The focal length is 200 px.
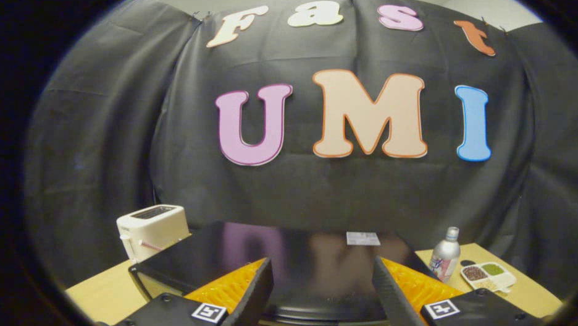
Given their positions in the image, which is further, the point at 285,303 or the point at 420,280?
the point at 285,303

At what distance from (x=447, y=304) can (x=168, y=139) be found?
941 mm

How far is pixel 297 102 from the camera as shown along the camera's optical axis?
1.995 ft

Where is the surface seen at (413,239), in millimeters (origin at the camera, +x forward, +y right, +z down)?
(527, 402, 283)

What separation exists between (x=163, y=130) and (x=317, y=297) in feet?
2.973

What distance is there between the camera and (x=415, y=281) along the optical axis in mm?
81

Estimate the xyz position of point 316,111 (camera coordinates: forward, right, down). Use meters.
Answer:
(0.592, 0.078, -0.181)

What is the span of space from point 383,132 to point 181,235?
70.0cm

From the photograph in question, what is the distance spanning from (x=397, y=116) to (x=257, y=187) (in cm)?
50.8

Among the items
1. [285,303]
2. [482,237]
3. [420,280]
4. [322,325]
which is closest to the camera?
[420,280]

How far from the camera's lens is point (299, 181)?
610 millimetres

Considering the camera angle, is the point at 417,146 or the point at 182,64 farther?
the point at 182,64

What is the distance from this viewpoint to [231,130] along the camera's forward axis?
679mm

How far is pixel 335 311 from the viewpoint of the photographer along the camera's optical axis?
4.47 inches

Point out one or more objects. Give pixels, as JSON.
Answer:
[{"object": "wooden table", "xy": [104, 298]}]

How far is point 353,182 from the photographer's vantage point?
570mm

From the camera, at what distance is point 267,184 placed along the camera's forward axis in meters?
0.642

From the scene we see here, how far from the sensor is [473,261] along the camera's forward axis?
1.108ft
